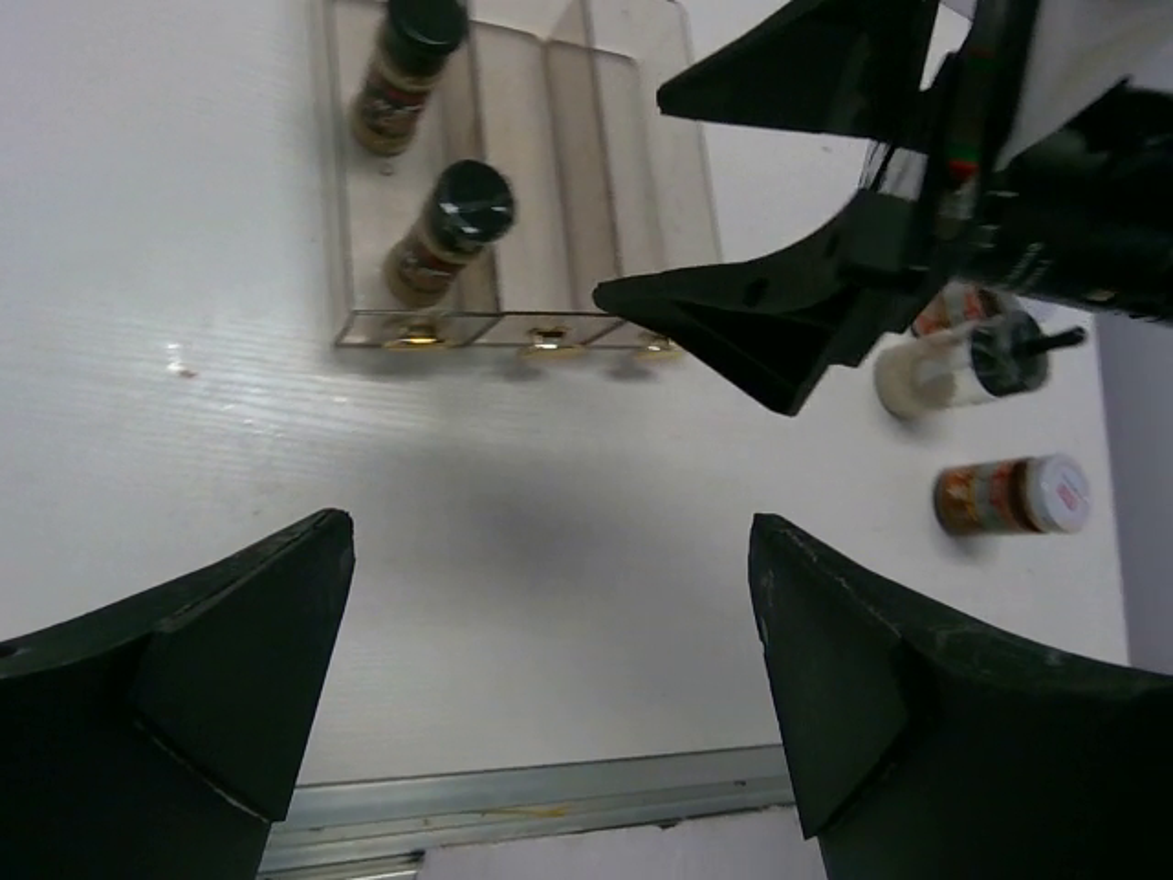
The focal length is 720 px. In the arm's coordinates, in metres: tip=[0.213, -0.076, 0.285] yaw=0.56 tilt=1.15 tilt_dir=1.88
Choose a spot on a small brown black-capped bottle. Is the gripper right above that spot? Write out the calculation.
Small brown black-capped bottle: pixel (422, 32)
Going straight down, the gripper lands at: (320, 568)
Error right in the image ≈ 0.009 m
Error up in the image ≈ 0.247 m
Image right, in the arm's axes = (cos(yaw), sin(yaw)) = (cos(0.56), sin(0.56)) = (0.847, 0.531)
Image up, in the arm's axes = (-sin(yaw), cos(yaw)) = (-0.531, 0.847)
Move = error right × image right + error up × image up = 0.009 × (0.847, 0.531) + 0.247 × (-0.531, 0.847) = (-0.124, 0.214) m
New position = tip + move = (0.213, -0.076) + (-0.124, 0.214) = (0.089, 0.138) m
Distance to move = √((-0.124)² + 0.214²) = 0.247 m
Lined up (within 0.02 m)? 0.247 ≥ 0.02, so no
